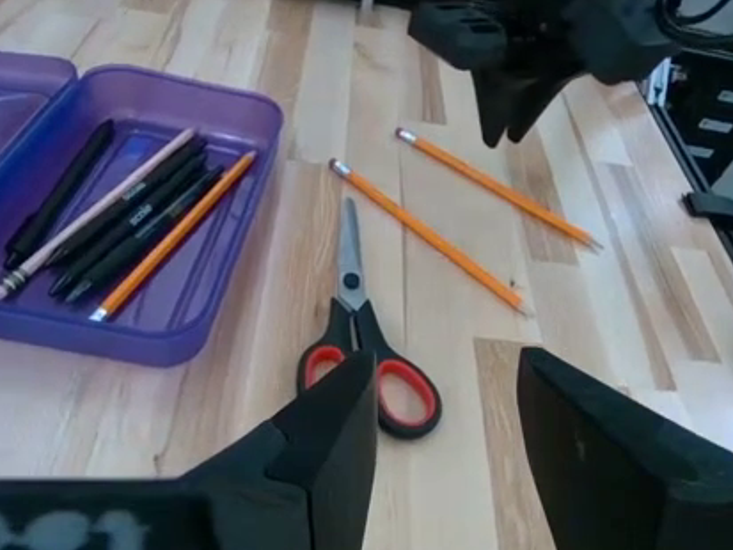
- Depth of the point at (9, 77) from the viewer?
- Approximately 42.2 cm.
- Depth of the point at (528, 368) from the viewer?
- Approximately 9.9 cm.
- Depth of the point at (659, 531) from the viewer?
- Approximately 5.9 cm.
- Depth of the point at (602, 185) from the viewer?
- Approximately 48.7 cm.
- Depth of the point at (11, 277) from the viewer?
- Approximately 32.3 cm.
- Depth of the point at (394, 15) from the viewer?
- Approximately 63.3 cm.
